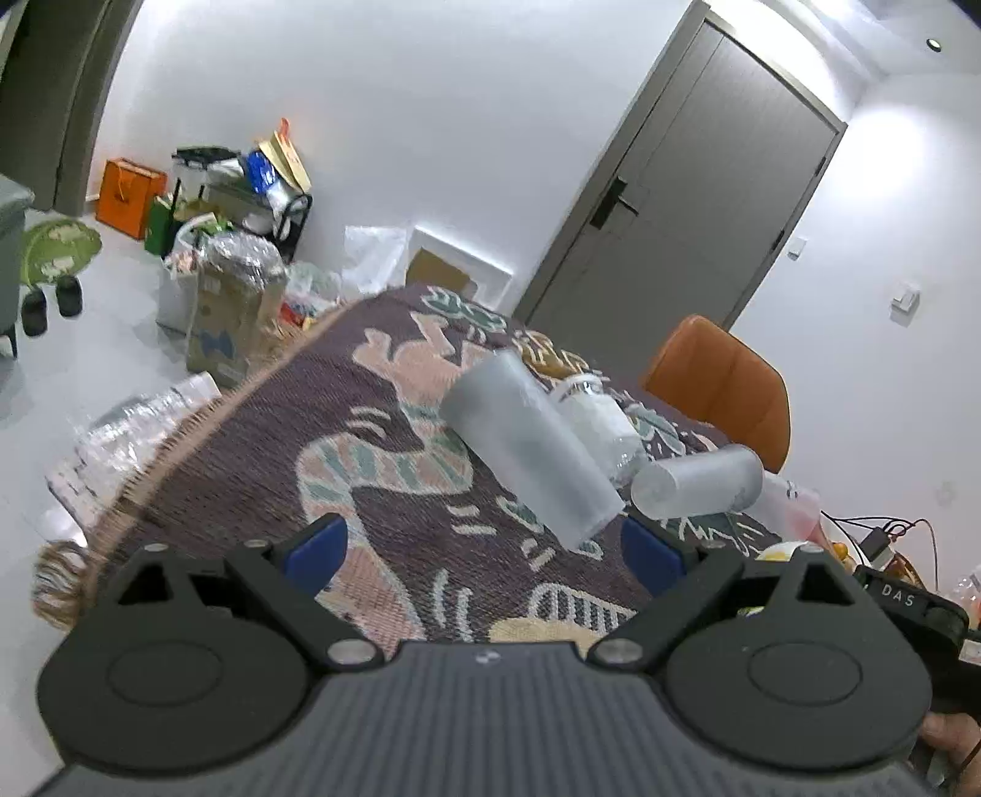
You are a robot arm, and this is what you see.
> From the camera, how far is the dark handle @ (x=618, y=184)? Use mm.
~1601 millimetres.
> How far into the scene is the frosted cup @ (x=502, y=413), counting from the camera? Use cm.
~33.6 centimetres.
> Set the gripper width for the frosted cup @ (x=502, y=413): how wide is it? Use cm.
~6.7 centimetres.
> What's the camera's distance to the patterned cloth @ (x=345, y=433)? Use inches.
~12.5 inches.
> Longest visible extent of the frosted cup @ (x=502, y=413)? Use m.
~0.153 metres.
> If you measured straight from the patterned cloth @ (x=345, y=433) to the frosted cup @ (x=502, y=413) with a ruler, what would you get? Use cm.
~11.5 centimetres.
